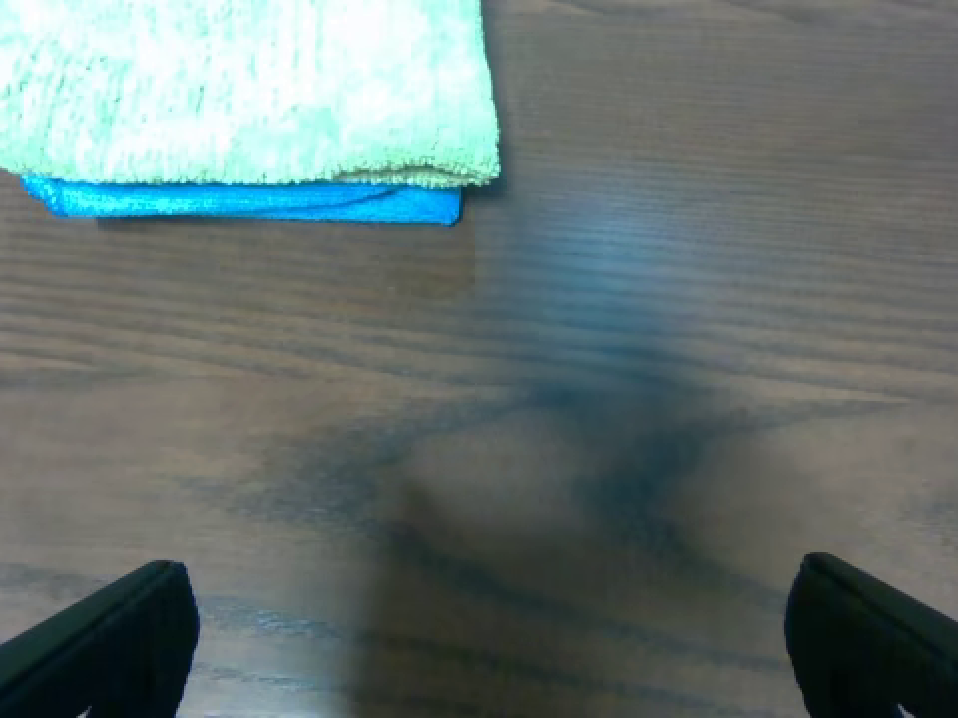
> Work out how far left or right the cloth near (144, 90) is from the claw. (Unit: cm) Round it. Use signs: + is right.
-10
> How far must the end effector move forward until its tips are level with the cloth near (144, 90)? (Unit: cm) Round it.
14
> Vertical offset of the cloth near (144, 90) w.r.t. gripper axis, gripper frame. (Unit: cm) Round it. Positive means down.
-6
